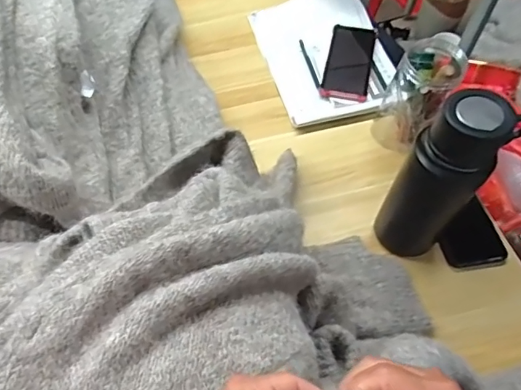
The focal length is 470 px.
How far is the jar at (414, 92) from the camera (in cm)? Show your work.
Edges: (457, 36), (376, 140)
True span ≈ 19.5 cm
Span in pixels = √((457 - 376)² + (140 - 36)²) = 132 px
Depth = focal length × true span / span in pixels = 470 × 19.5 / 132 = 69.4 cm
